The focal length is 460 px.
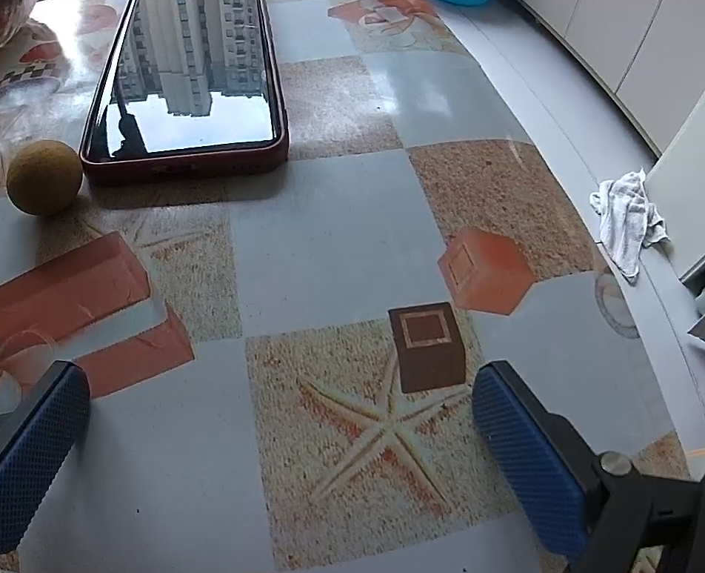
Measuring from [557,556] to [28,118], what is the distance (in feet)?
0.81

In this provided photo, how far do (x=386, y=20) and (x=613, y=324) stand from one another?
181 mm

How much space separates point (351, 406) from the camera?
116 mm

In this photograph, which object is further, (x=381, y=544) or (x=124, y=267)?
(x=124, y=267)

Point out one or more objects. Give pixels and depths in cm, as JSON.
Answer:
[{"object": "red case", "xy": [191, 77], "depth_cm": 15.9}, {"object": "round tan fruit", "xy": [44, 179], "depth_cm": 11.4}]

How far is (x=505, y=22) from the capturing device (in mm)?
1348

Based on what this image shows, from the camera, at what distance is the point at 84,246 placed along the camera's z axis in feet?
0.41

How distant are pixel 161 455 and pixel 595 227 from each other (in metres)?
1.05

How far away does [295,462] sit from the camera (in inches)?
4.19

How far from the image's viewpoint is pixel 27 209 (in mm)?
118

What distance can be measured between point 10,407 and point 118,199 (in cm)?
7.7

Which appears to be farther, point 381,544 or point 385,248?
point 385,248

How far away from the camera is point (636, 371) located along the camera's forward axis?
0.13 m

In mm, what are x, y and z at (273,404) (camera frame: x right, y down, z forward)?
(-19, 30, 113)

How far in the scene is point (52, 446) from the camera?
80 millimetres

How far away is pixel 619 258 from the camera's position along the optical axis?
0.90 m

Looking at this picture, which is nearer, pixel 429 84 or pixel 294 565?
pixel 294 565

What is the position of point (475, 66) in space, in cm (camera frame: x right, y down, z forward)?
(6.3, -10.4, 19.9)
